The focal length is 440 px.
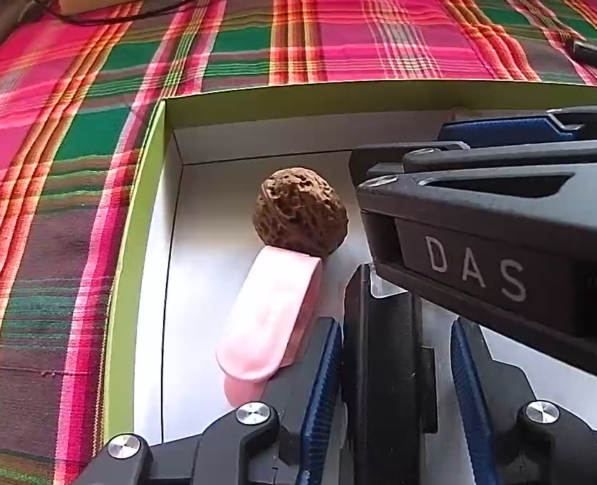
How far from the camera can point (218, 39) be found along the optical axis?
0.255 meters

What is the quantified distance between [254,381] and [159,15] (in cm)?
29.3

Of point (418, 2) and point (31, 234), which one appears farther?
point (418, 2)

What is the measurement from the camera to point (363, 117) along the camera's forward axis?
16.8 cm

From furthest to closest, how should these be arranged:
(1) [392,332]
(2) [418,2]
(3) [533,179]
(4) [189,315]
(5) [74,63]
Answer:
(2) [418,2], (5) [74,63], (4) [189,315], (1) [392,332], (3) [533,179]

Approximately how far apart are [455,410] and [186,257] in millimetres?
104

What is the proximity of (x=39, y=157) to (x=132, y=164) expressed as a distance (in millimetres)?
63

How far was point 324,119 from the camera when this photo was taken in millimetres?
169

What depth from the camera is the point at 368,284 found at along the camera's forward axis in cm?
11.4

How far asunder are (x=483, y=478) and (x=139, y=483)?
0.064m

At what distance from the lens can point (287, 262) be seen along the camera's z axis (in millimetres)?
127

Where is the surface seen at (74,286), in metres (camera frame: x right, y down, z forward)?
(-0.088, 0.018, 0.154)

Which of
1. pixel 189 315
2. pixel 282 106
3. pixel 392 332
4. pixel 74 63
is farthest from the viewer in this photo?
pixel 74 63

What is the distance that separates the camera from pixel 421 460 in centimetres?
8.9

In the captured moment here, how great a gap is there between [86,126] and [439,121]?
179mm

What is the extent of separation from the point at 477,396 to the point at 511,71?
21.5 cm

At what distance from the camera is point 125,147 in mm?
197

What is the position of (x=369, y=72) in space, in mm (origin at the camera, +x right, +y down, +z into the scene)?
(36, -92, 222)

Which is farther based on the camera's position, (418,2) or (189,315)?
(418,2)

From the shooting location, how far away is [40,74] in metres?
0.253

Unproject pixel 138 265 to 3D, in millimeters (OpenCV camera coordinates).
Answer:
(-48, 7, 125)

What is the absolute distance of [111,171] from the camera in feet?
0.618
